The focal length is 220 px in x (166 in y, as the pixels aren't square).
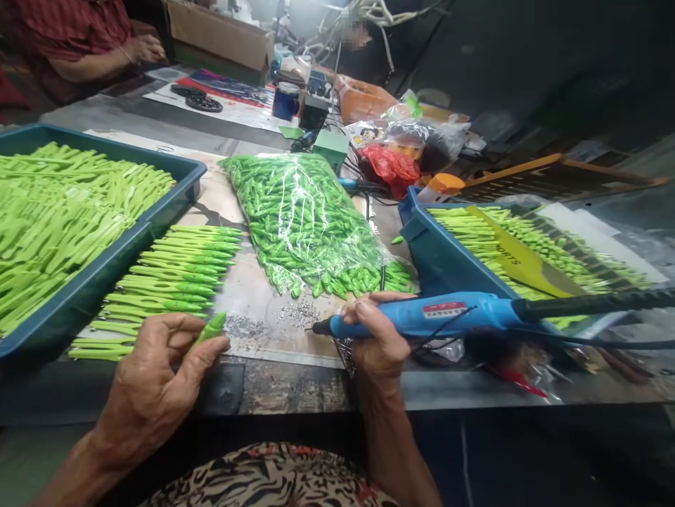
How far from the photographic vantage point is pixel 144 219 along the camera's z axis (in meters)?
0.257

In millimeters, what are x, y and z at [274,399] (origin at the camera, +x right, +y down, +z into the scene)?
(-74, 223, 245)

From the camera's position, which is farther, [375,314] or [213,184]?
[213,184]

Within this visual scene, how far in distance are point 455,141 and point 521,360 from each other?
82.3 cm

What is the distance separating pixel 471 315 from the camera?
16.1 centimetres

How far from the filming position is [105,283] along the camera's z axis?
22.4 cm

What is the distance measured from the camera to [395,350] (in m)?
0.187

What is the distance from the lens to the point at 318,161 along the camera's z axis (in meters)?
0.500

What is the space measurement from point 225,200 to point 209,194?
0.038m

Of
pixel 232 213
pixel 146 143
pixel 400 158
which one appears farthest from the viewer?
pixel 400 158

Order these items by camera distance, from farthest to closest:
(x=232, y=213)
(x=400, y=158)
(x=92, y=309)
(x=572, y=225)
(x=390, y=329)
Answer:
(x=400, y=158) → (x=572, y=225) → (x=232, y=213) → (x=92, y=309) → (x=390, y=329)

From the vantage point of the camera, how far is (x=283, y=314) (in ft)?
1.048

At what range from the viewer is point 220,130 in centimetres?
64.6

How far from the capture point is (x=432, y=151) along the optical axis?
78.7 centimetres

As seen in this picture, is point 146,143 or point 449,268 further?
point 146,143

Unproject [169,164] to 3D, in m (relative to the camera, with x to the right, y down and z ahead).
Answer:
(-0.323, -0.227, 0.383)

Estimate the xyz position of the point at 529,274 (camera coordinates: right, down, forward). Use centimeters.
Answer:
(29.0, 4.3, 39.1)

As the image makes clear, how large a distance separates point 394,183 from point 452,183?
0.264 metres

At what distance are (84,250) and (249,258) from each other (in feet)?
0.681

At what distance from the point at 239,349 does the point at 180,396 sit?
0.467 ft

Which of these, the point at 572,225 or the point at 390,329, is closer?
the point at 390,329

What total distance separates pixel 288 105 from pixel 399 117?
0.410 metres

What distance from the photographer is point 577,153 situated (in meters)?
3.639
